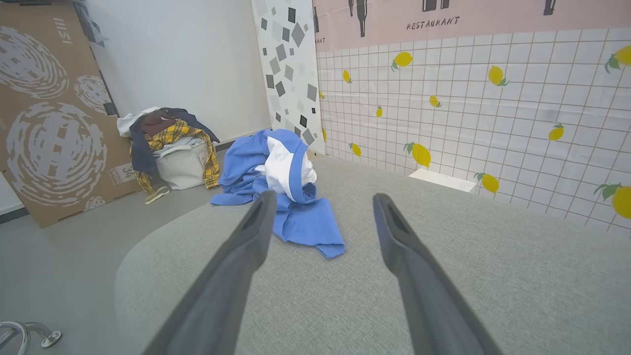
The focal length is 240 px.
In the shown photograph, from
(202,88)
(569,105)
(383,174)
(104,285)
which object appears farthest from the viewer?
(202,88)

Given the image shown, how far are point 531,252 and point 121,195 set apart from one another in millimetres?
1792

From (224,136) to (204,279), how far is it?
196.4 cm

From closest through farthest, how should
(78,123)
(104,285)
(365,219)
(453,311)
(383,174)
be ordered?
(453,311), (365,219), (383,174), (104,285), (78,123)

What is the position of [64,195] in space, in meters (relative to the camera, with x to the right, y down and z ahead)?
(-1.320, 0.097, 1.222)

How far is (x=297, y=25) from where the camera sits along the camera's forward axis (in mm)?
1209

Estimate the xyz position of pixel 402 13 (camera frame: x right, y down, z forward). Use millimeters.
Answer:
(300, -568, 838)

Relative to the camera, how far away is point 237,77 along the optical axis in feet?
5.839

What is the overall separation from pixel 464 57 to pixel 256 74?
1502 mm

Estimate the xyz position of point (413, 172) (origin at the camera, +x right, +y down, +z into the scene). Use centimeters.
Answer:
(40.3, -1.5, 100.8)

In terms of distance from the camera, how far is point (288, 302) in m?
0.266

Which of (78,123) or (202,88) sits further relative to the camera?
(202,88)

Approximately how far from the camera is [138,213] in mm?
1236

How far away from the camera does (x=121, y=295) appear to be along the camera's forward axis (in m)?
0.337

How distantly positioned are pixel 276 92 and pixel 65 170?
1.195 metres

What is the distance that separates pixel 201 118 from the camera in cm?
169.1

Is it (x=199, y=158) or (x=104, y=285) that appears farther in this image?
(x=199, y=158)

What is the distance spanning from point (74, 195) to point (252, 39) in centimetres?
145.4

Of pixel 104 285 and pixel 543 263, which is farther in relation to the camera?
pixel 104 285

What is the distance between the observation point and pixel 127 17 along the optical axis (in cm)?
122.6

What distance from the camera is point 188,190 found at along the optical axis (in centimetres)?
141.2

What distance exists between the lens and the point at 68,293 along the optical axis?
0.802 m

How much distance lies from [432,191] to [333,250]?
9.04 inches
